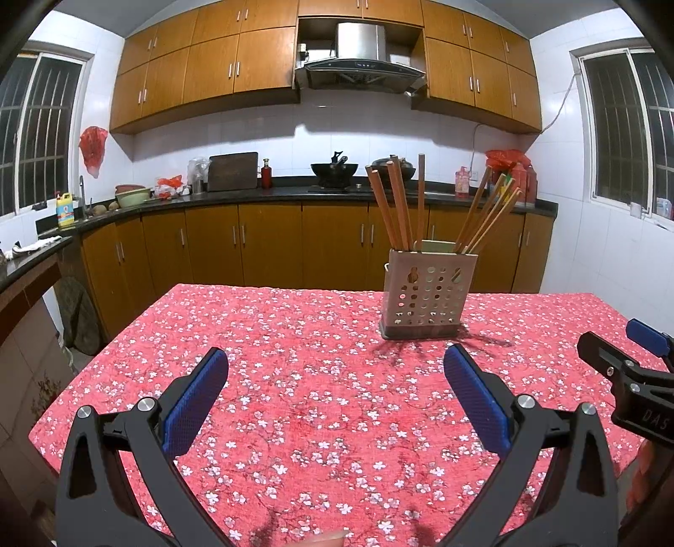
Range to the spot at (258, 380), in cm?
29 centimeters
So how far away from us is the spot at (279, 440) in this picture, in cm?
21 centimeters
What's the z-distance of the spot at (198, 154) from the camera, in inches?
69 inches
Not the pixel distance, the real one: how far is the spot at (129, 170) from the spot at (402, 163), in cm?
236 centimeters
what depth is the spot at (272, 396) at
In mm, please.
269 millimeters
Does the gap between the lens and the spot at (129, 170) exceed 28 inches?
yep
